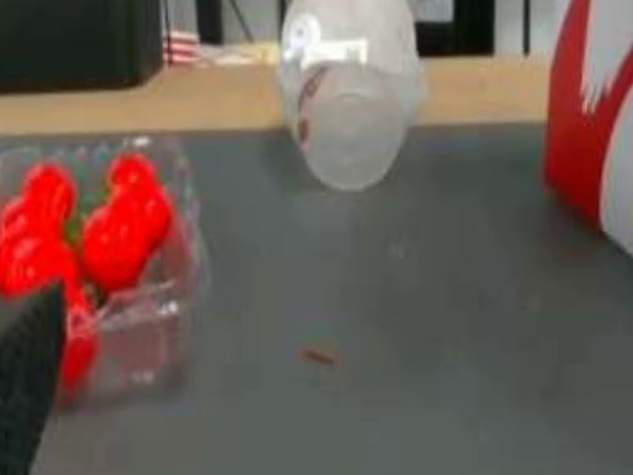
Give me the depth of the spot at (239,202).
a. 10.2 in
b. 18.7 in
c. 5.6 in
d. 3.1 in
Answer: b.
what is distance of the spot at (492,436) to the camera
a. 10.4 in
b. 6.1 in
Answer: a.
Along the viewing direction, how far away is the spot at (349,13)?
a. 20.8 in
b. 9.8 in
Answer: a.
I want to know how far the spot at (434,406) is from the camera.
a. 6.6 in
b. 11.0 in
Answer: b.
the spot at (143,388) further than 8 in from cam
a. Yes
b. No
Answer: a.
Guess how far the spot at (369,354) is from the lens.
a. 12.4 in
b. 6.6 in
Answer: a.
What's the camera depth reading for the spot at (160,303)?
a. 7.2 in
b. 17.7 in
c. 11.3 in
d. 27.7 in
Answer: c.
